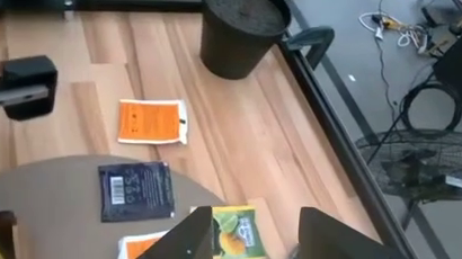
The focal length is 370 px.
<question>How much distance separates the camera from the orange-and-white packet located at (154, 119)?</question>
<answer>44.2 centimeters</answer>
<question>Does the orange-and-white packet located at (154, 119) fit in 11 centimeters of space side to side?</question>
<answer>Yes</answer>
